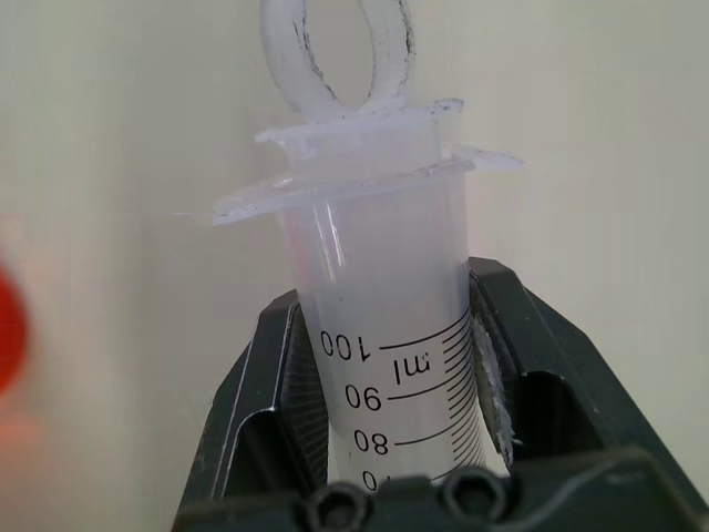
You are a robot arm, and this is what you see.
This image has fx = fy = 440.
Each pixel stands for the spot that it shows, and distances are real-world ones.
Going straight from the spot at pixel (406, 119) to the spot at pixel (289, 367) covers 4.2 centimeters.
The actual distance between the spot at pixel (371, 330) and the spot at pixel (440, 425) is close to 2.4 centimeters.
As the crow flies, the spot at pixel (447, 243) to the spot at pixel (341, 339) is 2.4 centimeters.
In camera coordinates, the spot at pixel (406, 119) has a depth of 6.7 centimeters.
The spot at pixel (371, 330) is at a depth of 7.2 centimeters.
